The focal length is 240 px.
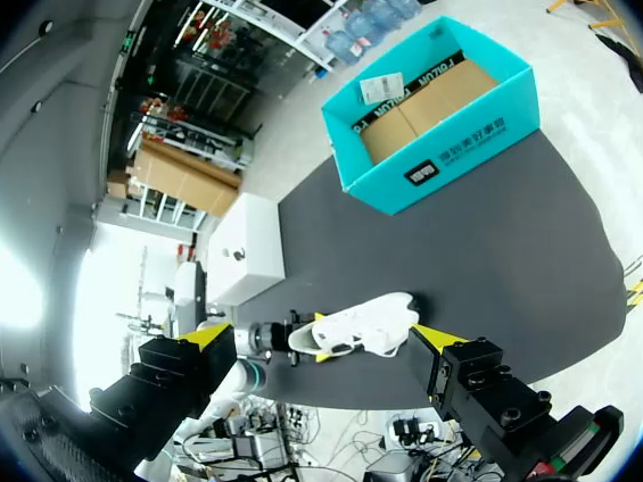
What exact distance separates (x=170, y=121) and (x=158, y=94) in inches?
25.67

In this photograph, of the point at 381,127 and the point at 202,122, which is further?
the point at 202,122

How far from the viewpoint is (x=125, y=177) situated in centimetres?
351.9

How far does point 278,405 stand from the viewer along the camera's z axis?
5.617 feet

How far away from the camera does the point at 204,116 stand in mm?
3169

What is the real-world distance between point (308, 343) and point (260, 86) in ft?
12.10

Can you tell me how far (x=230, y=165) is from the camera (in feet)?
11.48

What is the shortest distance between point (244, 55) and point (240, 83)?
0.77m

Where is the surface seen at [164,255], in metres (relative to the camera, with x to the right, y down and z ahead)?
(-3.338, 0.295, 4.345)

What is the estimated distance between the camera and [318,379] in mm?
569

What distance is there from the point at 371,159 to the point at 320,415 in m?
1.74

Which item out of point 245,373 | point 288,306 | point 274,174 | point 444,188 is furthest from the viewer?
point 274,174

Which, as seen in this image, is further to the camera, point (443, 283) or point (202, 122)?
point (202, 122)

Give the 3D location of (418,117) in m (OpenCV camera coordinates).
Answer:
(0.233, -0.299, 0.494)

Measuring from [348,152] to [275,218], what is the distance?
429mm

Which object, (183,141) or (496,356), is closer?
(496,356)

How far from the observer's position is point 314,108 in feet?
7.95

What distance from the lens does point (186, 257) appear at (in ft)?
15.72

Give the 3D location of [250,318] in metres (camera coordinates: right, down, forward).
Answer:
(-0.277, 0.305, 0.884)

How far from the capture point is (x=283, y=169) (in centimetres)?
258.8

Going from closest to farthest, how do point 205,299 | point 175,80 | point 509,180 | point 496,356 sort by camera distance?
point 496,356
point 509,180
point 205,299
point 175,80

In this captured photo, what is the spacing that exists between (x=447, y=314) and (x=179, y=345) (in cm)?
42.4

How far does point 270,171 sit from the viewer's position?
2835mm
